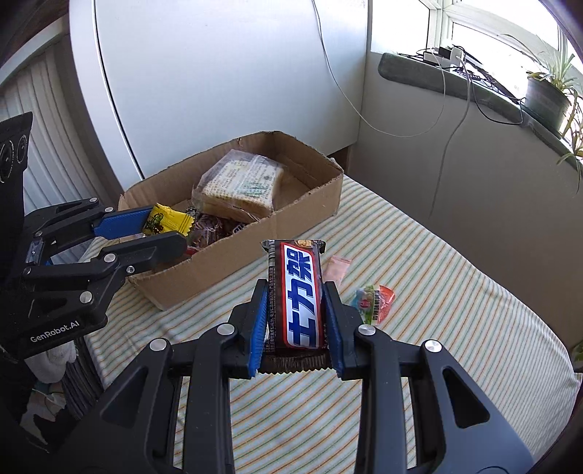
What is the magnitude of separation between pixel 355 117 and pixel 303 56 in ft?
0.96

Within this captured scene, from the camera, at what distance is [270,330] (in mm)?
96

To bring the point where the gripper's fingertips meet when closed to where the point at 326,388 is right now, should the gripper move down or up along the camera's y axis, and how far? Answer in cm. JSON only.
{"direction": "down", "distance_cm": 9.9}

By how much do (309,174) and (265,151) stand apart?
95 millimetres

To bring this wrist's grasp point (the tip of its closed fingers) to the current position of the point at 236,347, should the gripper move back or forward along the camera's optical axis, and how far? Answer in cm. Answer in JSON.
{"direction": "back", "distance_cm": 5.7}

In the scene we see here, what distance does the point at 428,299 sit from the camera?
202 millimetres

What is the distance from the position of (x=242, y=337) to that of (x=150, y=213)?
106 mm

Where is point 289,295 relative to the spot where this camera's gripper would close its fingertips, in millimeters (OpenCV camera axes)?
(-3, -5, -26)

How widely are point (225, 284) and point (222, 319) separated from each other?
0.131 feet

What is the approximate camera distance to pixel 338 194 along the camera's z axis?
26.2 centimetres

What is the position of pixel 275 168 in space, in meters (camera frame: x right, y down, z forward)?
(-0.021, -0.076, 0.272)

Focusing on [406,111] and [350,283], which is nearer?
[350,283]

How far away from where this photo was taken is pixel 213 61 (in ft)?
0.90

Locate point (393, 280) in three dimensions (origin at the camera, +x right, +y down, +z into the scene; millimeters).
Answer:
(109, 55, 221)

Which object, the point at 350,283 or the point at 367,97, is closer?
the point at 350,283

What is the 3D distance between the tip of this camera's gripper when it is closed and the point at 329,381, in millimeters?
104

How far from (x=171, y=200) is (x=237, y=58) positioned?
0.876ft

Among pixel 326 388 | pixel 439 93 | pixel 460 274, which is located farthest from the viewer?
pixel 439 93

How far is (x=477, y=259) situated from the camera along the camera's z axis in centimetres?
48.8

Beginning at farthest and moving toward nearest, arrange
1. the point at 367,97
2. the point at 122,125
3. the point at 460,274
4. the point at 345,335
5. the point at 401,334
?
the point at 367,97 → the point at 122,125 → the point at 460,274 → the point at 401,334 → the point at 345,335

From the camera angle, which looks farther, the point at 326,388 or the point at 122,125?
the point at 122,125

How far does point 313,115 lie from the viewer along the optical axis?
49.9cm

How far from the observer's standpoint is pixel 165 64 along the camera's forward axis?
22.6 cm

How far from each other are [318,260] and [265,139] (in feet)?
0.92

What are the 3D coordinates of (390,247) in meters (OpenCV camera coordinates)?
(0.117, 0.021, 0.250)

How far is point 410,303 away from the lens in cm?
20.2

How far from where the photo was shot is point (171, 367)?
0.197ft
